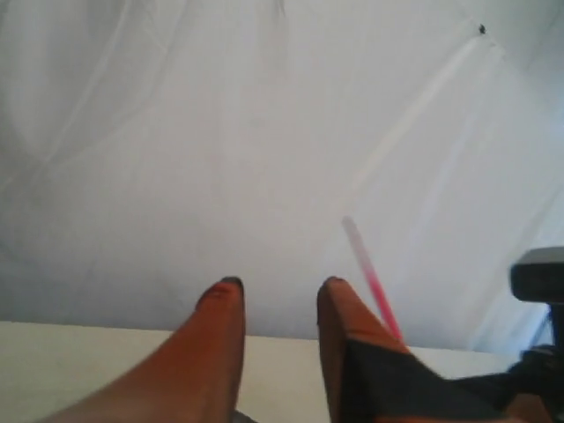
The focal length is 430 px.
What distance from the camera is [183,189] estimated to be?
34.20 inches

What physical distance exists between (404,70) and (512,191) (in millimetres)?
722

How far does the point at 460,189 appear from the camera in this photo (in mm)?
1335

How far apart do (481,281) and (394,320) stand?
43.1cm

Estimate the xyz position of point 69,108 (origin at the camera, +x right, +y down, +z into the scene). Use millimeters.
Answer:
(-349, -137, 720)

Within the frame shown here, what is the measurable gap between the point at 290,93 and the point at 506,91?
2.544 feet

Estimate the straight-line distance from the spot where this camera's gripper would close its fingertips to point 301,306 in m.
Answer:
1.066

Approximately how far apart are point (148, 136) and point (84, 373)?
40.2 cm

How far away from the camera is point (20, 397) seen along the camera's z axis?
523 millimetres

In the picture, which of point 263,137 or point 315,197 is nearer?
point 263,137

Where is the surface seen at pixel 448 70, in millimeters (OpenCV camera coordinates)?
(441, -318, 1147)

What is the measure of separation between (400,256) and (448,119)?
414 mm

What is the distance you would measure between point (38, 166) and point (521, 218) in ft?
5.081

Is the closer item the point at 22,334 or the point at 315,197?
the point at 22,334

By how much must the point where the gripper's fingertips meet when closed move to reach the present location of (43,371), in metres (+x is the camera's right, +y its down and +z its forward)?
(-0.319, 0.208, 0.466)

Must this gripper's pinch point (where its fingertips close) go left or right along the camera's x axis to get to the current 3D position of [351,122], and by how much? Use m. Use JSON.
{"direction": "right", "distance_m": 0.164}

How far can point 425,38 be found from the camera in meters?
1.066

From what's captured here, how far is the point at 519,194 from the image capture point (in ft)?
5.031

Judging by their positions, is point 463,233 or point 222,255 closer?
point 222,255

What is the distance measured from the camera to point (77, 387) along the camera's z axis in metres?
0.585

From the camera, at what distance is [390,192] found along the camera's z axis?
1.177m

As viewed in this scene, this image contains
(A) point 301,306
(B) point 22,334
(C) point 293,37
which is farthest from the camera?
(A) point 301,306

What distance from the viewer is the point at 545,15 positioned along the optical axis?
135.3 centimetres

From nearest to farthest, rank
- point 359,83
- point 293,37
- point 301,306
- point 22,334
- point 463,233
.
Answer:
1. point 22,334
2. point 293,37
3. point 359,83
4. point 301,306
5. point 463,233

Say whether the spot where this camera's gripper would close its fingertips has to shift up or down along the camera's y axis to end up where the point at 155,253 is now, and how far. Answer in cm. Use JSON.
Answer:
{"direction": "down", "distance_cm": 9.4}

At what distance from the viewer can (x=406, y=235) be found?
127.4 cm

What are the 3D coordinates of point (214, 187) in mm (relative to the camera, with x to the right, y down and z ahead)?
(-139, -10, 902)
